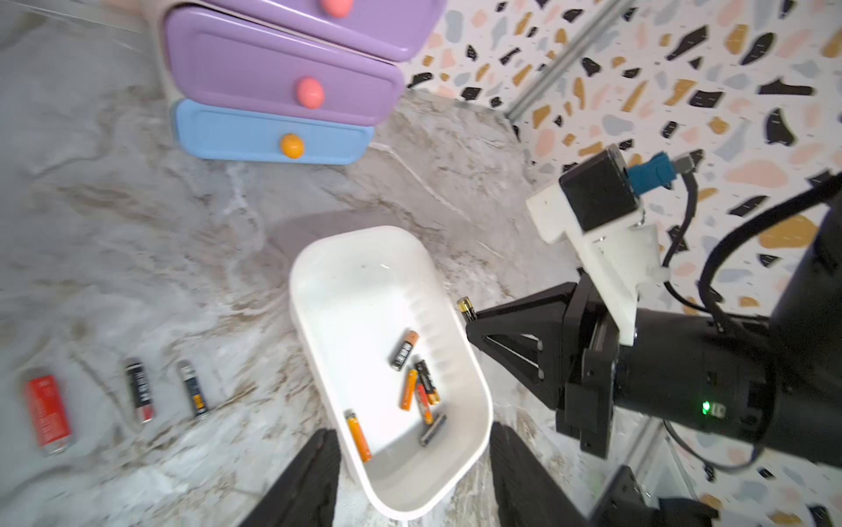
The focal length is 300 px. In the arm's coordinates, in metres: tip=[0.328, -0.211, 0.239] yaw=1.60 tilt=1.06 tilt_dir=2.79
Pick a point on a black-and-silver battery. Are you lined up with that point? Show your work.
Black-and-silver battery: at (138, 383)
Where the gripper would land if lowered vertically: (277, 439)
Gap right in the picture ≈ -0.107 m
Gap up in the picture ≈ 0.035 m
Picture right, in the arm's axes = (cos(yaw), sin(yaw)) = (cos(1.60), sin(1.60)) = (-0.029, 1.000)
Picture up, in the arm's axes = (-sin(yaw), cos(yaw)) = (-1.000, -0.029)
Move = gap right × picture right + gap up × picture up = -0.107 × (-0.029, 1.000) + 0.035 × (-1.000, -0.029) = (-0.032, -0.108) m
New position = tip + move = (0.328, -0.211) + (-0.032, -0.108) = (0.296, -0.319) m
Length of the move = √((-0.032)² + (-0.108)²) = 0.113 m
Lined up (within 0.02 m)? 0.113 ≥ 0.02, so no
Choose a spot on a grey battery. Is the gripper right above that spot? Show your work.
Grey battery: at (437, 425)
Where the gripper would land if lowered vertically: (277, 439)
Gap right in the picture ≈ 0.169 m
Gap up in the picture ≈ 0.012 m
Picture right, in the arm's axes = (cos(yaw), sin(yaw)) = (cos(1.60), sin(1.60)) = (-0.029, 1.000)
Picture up, in the arm's axes = (-sin(yaw), cos(yaw)) = (-1.000, -0.029)
Move = gap right × picture right + gap up × picture up = 0.169 × (-0.029, 1.000) + 0.012 × (-1.000, -0.029) = (-0.017, 0.169) m
New position = tip + move = (0.328, -0.211) + (-0.017, 0.169) = (0.311, -0.042) m
Length of the move = √((-0.017)² + 0.169²) = 0.170 m
Lined up (within 0.02 m)? 0.170 ≥ 0.02, so no
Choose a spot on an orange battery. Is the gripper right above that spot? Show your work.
Orange battery: at (413, 372)
Where the gripper would land if lowered vertically: (277, 439)
Gap right in the picture ≈ 0.136 m
Gap up in the picture ≈ 0.065 m
Picture right, in the arm's axes = (cos(yaw), sin(yaw)) = (cos(1.60), sin(1.60)) = (-0.029, 1.000)
Picture up, in the arm's axes = (-sin(yaw), cos(yaw)) = (-1.000, -0.029)
Move = gap right × picture right + gap up × picture up = 0.136 × (-0.029, 1.000) + 0.065 × (-1.000, -0.029) = (-0.069, 0.134) m
New position = tip + move = (0.328, -0.211) + (-0.069, 0.134) = (0.259, -0.077) m
Length of the move = √((-0.069)² + 0.134²) = 0.151 m
Lined up (within 0.02 m)? 0.151 ≥ 0.02, so no
